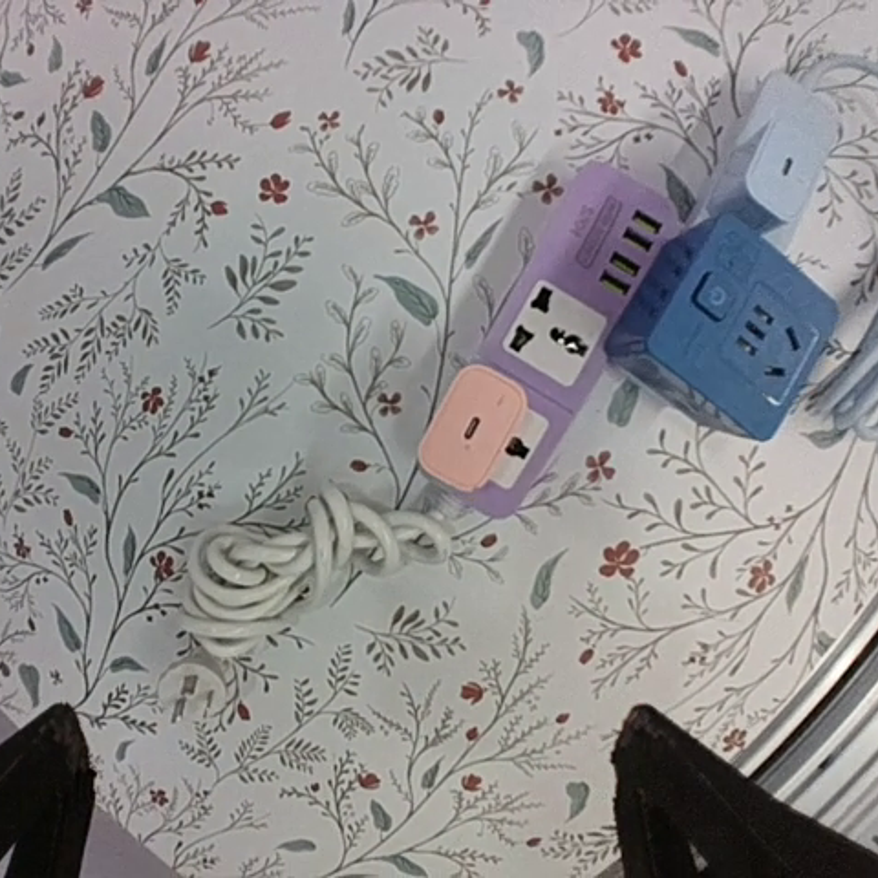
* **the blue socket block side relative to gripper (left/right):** Right
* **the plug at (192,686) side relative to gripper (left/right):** Left
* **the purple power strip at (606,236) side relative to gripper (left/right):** Right
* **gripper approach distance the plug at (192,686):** 6.6 inches
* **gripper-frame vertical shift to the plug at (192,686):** Down: 7.0 inches
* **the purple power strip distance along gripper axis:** 7.4 inches
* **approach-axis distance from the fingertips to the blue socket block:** 4.5 inches
